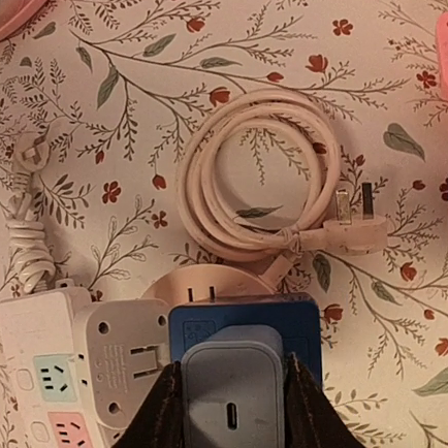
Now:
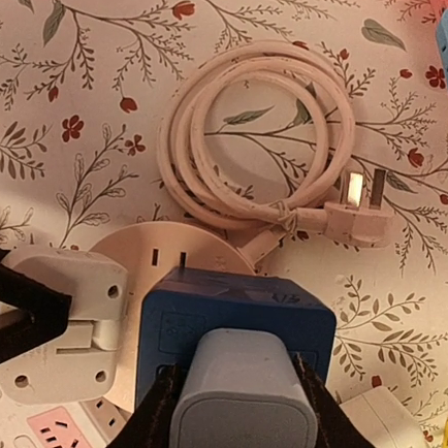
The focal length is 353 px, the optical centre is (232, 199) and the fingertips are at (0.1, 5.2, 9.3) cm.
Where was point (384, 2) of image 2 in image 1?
[414, 104]
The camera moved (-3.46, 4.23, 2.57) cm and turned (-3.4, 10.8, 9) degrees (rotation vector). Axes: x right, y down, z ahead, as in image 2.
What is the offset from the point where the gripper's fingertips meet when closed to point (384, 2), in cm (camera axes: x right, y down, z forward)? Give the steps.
Same point in image 1: (414, 104)
Lens distortion: too large to triangulate
Depth ≈ 20.2 cm
Right of the camera ≈ 10.5 cm
Down from the camera ≈ -13.6 cm
Offset = (right, down, depth) - fingertips = (10.5, -13.6, 20.2) - (0.1, 5.2, 9.3) = (10.4, -18.8, 10.9) cm
Between the fingers? no
